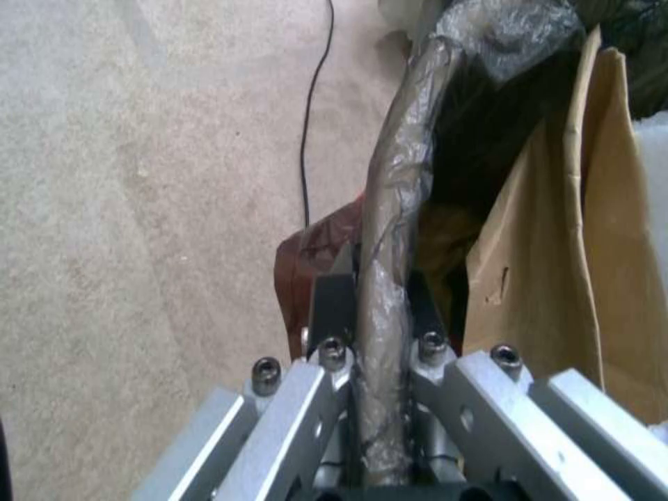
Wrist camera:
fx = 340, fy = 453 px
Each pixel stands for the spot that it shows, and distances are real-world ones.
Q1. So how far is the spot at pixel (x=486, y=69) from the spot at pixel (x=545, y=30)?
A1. Taking depth into account, the spot at pixel (x=486, y=69) and the spot at pixel (x=545, y=30) are 3.0 centimeters apart.

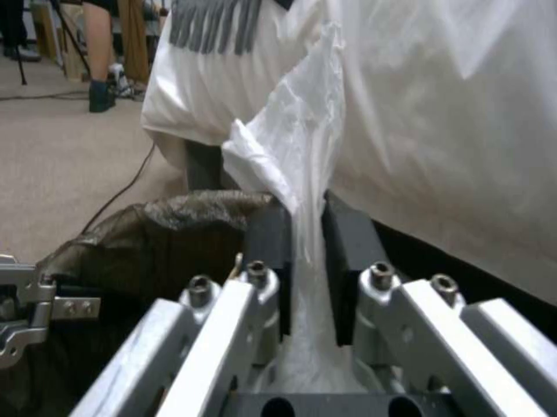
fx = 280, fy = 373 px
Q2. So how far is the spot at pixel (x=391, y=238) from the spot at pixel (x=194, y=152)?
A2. Taking depth into account, the spot at pixel (x=391, y=238) and the spot at pixel (x=194, y=152) are 55.3 centimeters apart.

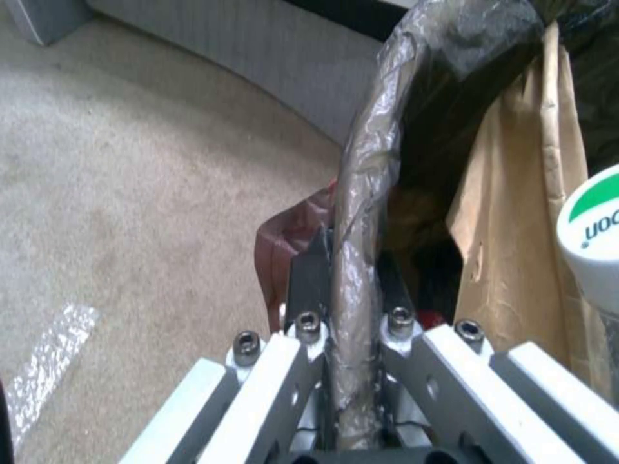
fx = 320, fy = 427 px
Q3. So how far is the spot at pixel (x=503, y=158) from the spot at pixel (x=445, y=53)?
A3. Taking depth into account, the spot at pixel (x=503, y=158) and the spot at pixel (x=445, y=53) are 5.8 centimeters apart.

